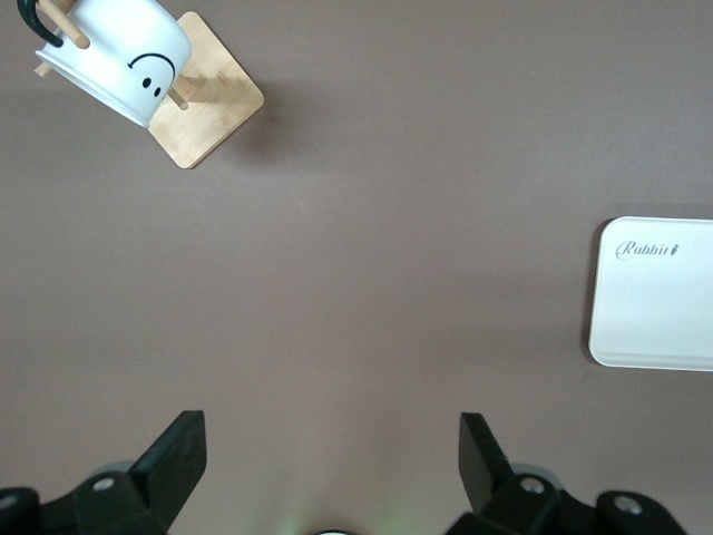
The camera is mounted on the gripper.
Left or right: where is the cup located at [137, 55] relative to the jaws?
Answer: Left.
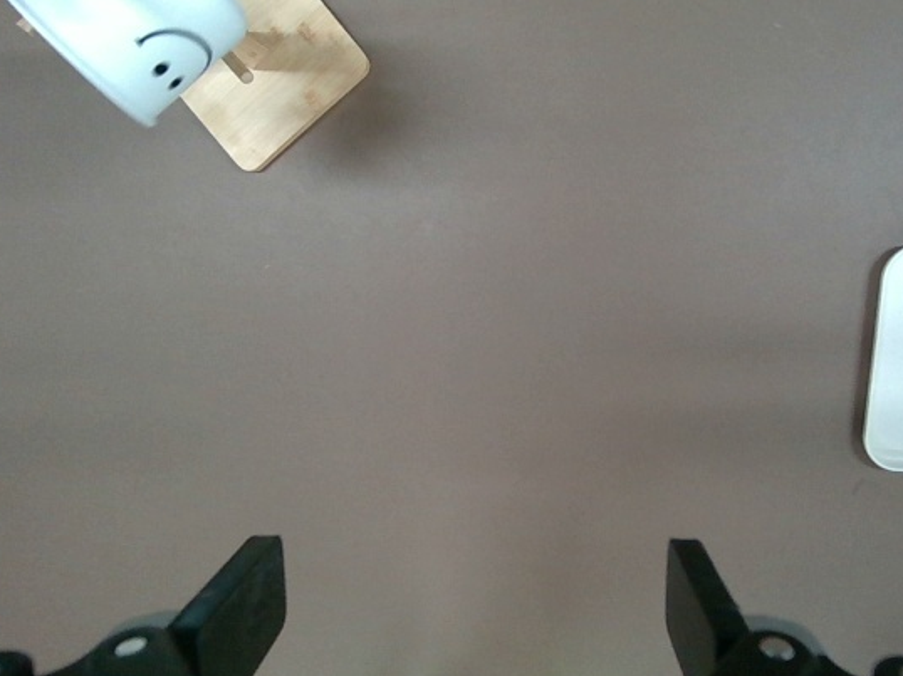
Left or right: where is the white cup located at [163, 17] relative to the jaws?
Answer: Left.
